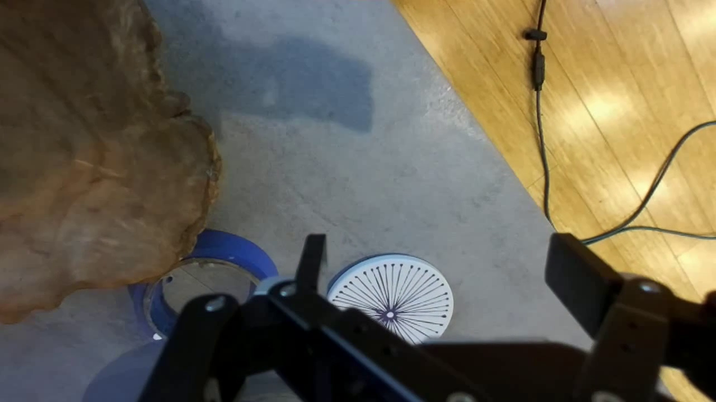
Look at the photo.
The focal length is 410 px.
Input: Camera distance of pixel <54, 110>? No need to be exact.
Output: 22 centimeters.
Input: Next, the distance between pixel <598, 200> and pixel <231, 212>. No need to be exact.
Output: 126 centimeters.
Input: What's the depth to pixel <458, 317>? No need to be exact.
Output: 34 centimeters.
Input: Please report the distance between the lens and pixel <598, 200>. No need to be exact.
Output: 124 centimeters.
